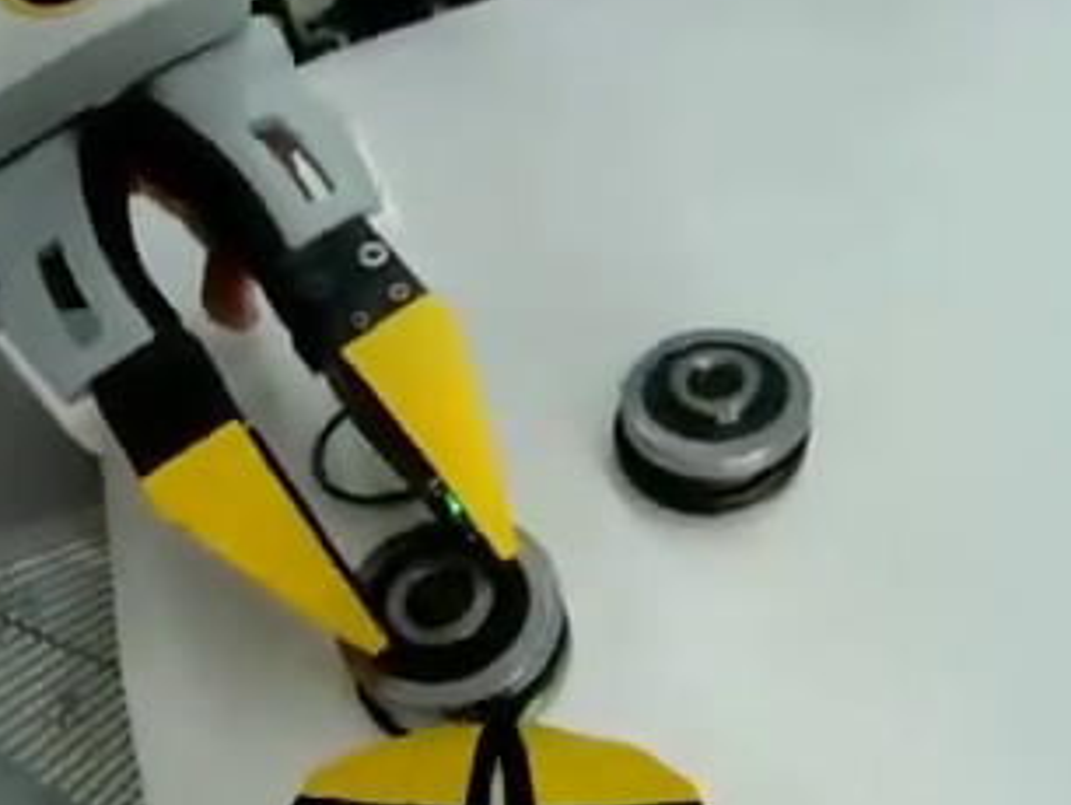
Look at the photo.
[INFO] the wheel at [719, 418] span across: 4.1 centimeters.
[INFO] the wheel at [719, 418] depth from viewpoint: 14.6 centimeters.
